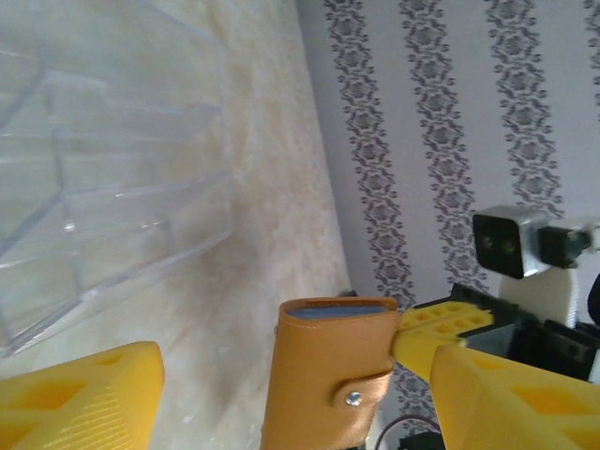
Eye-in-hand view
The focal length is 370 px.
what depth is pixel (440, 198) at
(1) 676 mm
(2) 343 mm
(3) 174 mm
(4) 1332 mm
1
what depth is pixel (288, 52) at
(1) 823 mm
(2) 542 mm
2
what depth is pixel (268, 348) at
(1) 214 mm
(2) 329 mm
2
